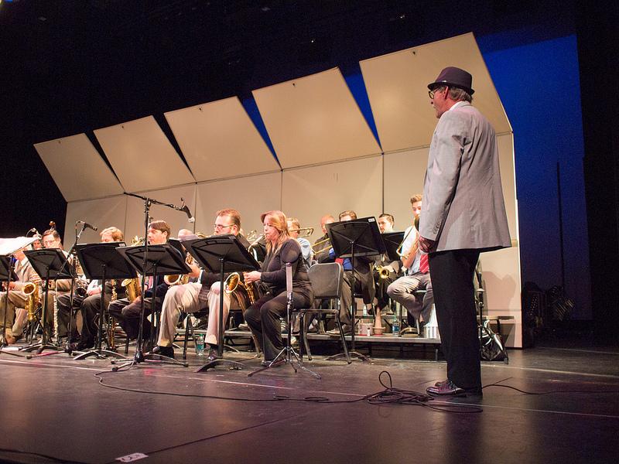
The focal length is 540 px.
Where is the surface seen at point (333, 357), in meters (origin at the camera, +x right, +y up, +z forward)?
(0.24, -1.26, 5.41)

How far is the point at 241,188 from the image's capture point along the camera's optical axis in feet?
30.8

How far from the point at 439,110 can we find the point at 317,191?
551cm

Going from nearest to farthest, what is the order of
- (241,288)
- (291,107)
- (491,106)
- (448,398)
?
(448,398) < (241,288) < (491,106) < (291,107)

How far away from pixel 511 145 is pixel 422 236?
184 inches

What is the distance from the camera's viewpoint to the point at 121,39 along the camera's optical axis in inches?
400

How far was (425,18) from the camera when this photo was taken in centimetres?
953

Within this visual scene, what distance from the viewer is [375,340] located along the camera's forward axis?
575 cm

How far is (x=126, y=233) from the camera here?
410 inches

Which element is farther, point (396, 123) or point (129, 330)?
point (396, 123)

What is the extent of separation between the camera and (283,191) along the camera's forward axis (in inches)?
355

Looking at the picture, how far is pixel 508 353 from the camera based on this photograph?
6.09 metres

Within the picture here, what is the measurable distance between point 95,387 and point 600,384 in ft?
10.6

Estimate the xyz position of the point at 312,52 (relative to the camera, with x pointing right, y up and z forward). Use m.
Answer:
(0.05, 3.30, 9.95)

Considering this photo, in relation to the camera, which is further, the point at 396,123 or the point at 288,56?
the point at 288,56

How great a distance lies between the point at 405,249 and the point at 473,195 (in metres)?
3.22

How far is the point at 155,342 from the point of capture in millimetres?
6055

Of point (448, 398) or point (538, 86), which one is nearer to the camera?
point (448, 398)

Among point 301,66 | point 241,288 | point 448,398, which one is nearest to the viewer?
point 448,398

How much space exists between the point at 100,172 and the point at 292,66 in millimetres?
4308

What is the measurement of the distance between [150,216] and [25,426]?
812cm

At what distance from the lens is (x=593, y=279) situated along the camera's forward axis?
27.3ft

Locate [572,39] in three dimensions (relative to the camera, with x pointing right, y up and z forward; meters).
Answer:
(4.13, 3.02, 8.47)
